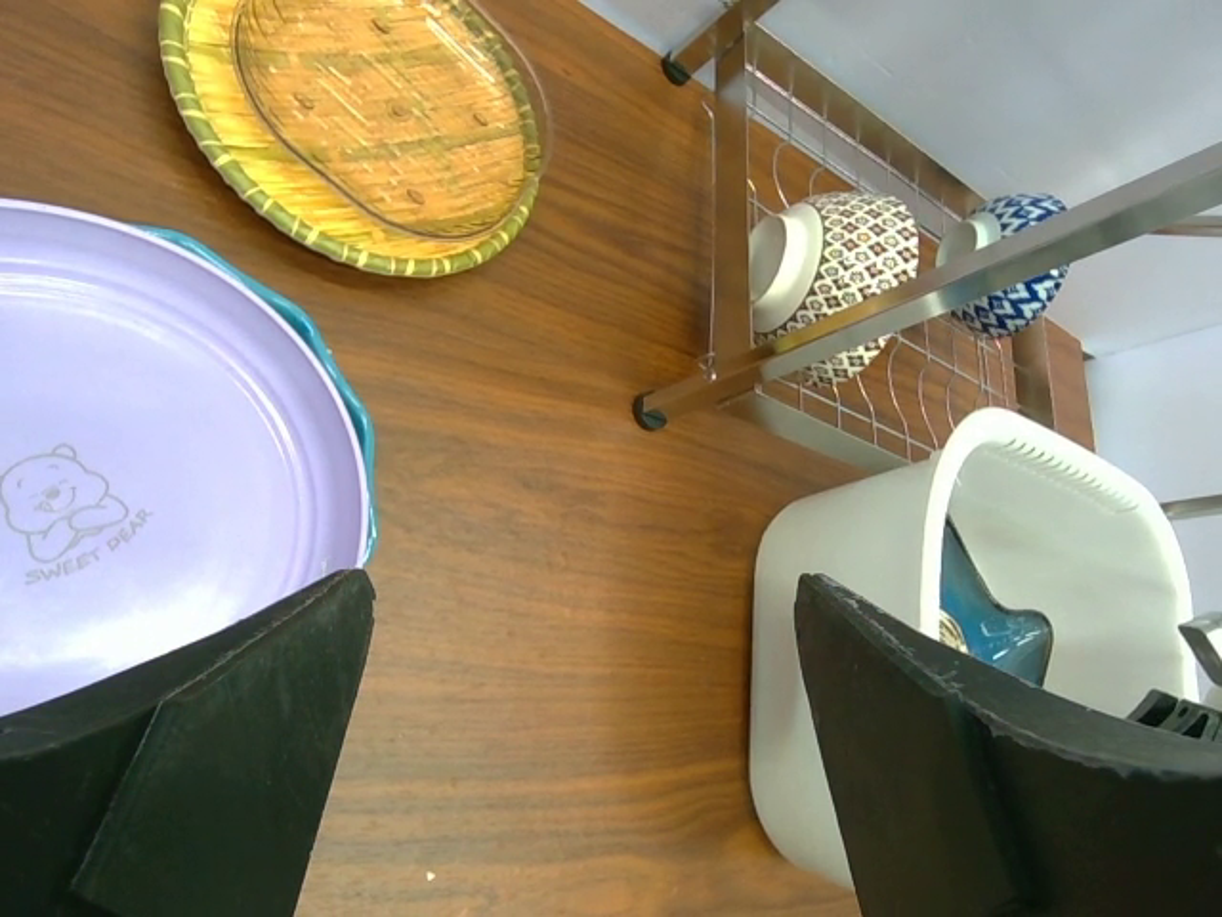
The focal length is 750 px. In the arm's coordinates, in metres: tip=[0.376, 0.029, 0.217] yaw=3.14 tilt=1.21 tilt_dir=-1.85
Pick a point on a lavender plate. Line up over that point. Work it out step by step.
Lavender plate: at (184, 469)
Where the gripper would land: (309, 632)
Offset right in the picture: about -0.057 m
Offset up in the picture: about 0.057 m
Picture right, in the arm's axes = (cos(yaw), sin(yaw)) = (cos(3.14), sin(3.14)) = (-1.000, 0.002)
Picture up, in the arm's axes = (-sin(yaw), cos(yaw)) = (-0.002, -1.000)
Move = offset right * picture right + offset up * picture up = -0.057 * (-1.000, 0.002) + 0.057 * (-0.002, -1.000) = (0.057, -0.057) m
Target = tip + move = (0.376, 0.029) + (0.057, -0.057) = (0.433, -0.028) m
Length of the move = sqrt(0.057^2 + (-0.057)^2) = 0.081 m
Lined up before moving (within 0.02 m)? 0.081 >= 0.02, so no
